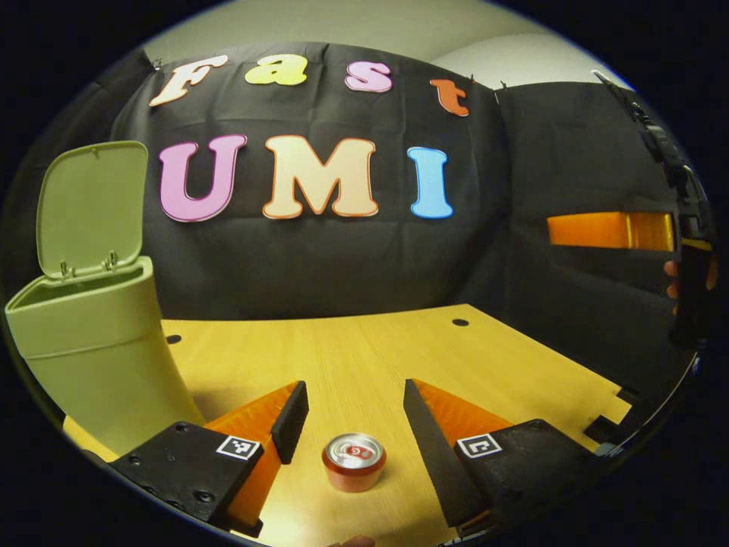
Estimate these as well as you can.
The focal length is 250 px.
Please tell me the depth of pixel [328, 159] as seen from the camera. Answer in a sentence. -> It's about 0.636 m away.
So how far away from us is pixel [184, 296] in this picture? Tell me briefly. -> Roughly 0.613 m from the viewpoint.
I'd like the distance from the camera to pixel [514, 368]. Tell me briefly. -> About 0.397 m.
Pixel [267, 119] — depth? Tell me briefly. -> 0.556 m from the camera.
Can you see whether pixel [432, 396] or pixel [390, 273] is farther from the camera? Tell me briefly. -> Looks like pixel [390, 273].
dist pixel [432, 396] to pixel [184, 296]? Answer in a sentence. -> I'd say 0.789 m.
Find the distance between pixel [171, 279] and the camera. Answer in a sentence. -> That's 0.585 m.
